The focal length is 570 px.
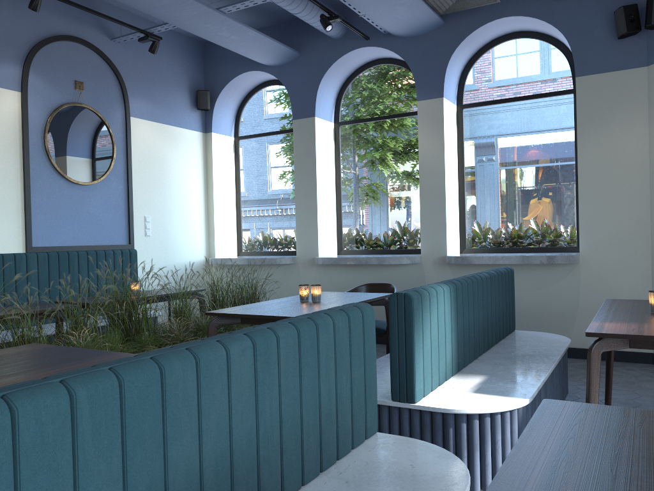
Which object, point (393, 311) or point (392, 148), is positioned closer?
point (393, 311)

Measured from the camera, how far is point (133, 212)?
6524mm

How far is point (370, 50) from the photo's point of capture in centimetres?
659

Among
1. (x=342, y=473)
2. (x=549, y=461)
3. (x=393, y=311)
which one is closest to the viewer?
(x=549, y=461)

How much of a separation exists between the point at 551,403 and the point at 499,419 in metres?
1.08

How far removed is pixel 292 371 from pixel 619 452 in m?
0.87

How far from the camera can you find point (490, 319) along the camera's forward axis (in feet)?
12.2

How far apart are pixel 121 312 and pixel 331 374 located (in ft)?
7.59

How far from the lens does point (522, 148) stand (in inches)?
241

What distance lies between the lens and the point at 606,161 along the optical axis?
5.27 meters

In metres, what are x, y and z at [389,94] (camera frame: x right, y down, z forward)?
(0.75, -1.82, 6.87)

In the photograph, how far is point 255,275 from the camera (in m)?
7.30

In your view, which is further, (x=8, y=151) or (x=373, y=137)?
(x=373, y=137)

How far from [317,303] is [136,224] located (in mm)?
3487

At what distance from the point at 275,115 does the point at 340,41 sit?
1504 millimetres

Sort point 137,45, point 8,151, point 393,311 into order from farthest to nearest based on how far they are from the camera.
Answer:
point 137,45, point 8,151, point 393,311

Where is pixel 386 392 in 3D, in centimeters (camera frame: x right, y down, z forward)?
(29, 71, 275)

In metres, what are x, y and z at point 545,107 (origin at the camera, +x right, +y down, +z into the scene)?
(2.31, -1.46, 6.00)

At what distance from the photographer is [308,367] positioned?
1741 mm

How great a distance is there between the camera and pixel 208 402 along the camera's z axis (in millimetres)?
1345

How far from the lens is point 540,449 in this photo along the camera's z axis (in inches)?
45.9

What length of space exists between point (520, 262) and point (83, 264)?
14.4ft

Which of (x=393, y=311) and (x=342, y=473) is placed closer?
(x=342, y=473)
